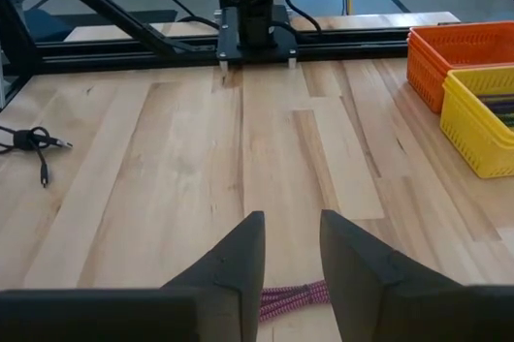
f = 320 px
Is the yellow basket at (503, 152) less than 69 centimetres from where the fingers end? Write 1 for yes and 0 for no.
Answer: 1
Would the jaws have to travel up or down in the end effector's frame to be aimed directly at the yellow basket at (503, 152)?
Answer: down
